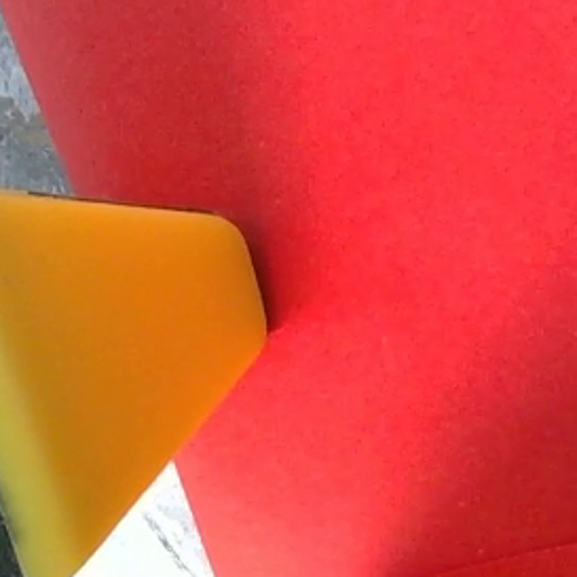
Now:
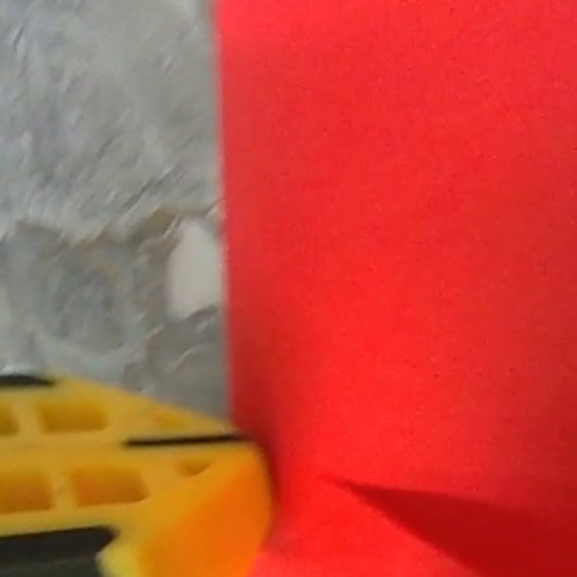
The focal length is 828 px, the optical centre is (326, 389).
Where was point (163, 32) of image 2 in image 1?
out of view
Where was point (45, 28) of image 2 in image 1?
out of view
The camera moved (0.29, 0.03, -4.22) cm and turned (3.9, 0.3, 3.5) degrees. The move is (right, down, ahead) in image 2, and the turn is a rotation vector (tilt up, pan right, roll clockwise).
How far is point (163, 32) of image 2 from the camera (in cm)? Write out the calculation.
In image 1: out of view, so can't triangulate
Estimated depth ~ 13.9 cm
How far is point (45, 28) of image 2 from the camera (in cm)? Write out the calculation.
In image 1: out of view, so can't triangulate
Estimated depth ~ 16.4 cm
